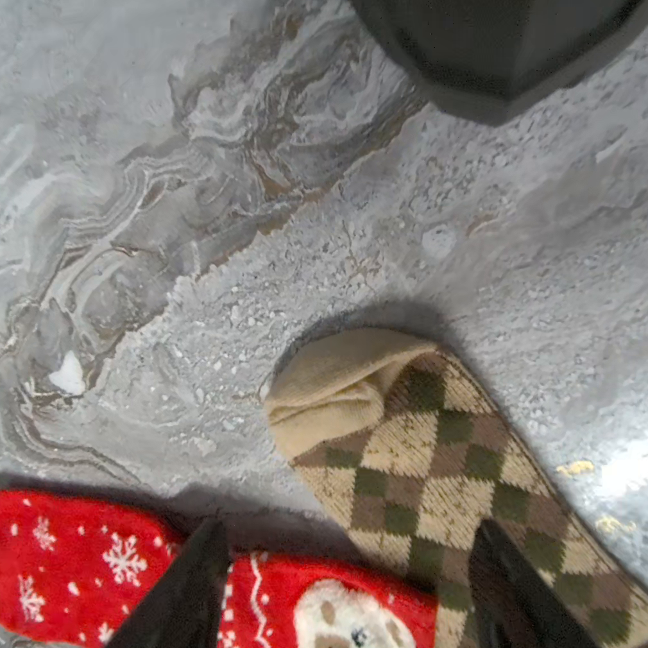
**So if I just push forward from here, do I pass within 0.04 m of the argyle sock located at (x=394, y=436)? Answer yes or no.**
Yes

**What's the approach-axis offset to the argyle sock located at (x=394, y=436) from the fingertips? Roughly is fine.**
5 cm

